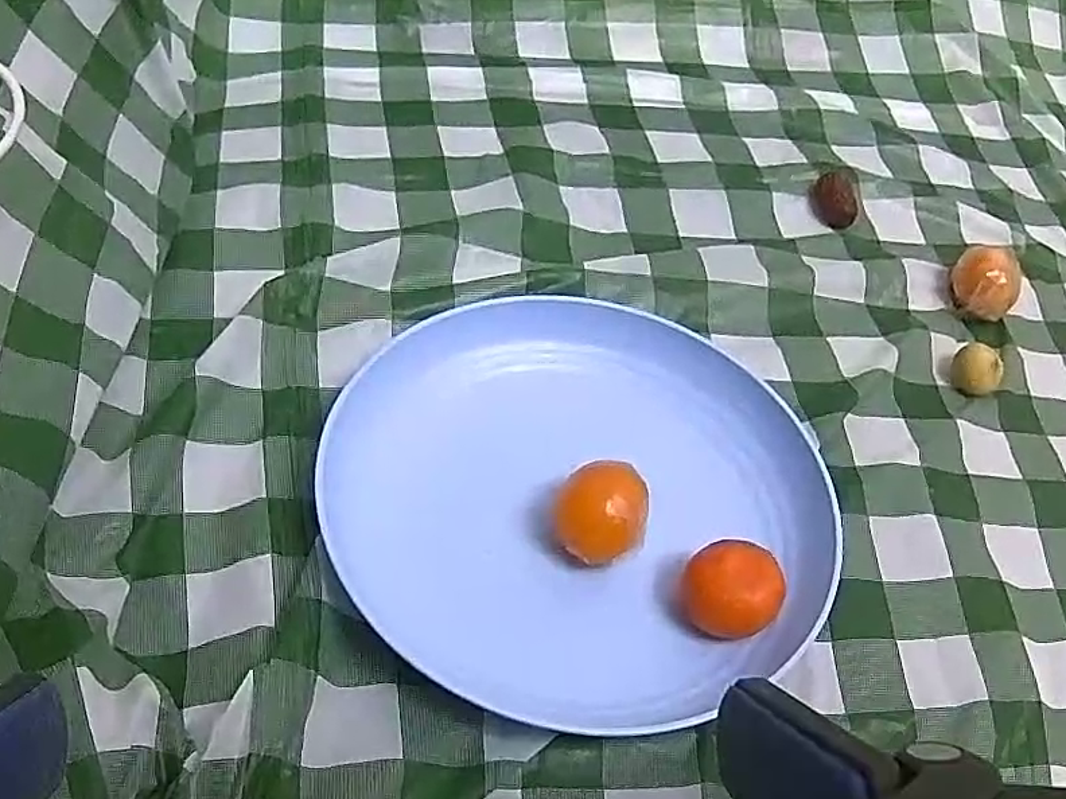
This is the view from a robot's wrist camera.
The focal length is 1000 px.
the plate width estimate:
19.6 cm
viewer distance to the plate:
38.0 cm
